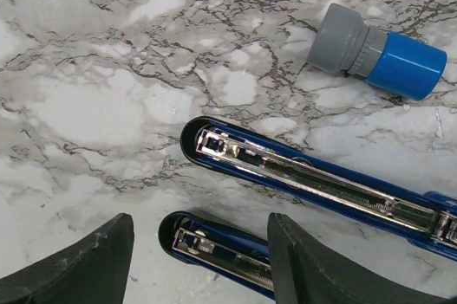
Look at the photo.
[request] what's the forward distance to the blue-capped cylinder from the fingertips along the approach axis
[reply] About 7.9 centimetres.
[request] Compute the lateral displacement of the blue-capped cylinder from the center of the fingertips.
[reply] Right 9.7 centimetres.
